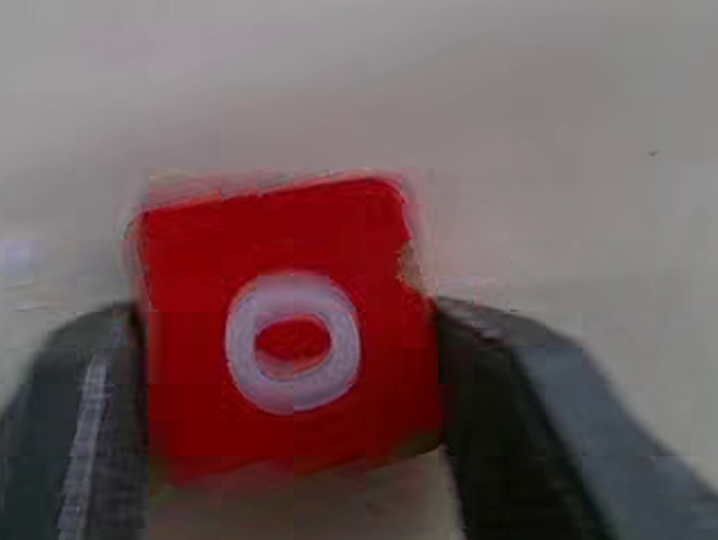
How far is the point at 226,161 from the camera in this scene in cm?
11.4

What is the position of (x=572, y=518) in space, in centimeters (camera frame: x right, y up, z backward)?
(1.5, -1.8, -6.6)

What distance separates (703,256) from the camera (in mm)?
118

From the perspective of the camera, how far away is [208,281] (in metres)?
0.09

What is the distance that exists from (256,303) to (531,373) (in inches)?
1.21

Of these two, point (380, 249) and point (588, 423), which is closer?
point (588, 423)

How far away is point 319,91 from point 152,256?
3.6 cm

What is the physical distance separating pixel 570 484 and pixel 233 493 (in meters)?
0.05

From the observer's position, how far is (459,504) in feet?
0.30

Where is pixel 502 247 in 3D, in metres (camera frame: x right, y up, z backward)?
(0.017, 0.003, -0.115)

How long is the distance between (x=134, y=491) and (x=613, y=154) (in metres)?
0.07

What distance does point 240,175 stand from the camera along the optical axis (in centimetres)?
11.4

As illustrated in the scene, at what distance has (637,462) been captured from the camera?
0.226 feet

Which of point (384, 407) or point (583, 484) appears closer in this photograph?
point (583, 484)

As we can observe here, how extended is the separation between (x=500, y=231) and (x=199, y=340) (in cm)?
4.3

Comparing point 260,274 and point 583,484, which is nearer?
point 583,484

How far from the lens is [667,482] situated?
0.07 m

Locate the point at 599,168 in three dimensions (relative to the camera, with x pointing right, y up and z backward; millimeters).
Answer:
(30, 13, -119)

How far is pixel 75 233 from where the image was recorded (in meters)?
0.11

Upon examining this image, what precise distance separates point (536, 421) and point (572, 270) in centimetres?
4.6

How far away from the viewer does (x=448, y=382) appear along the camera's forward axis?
0.09 m
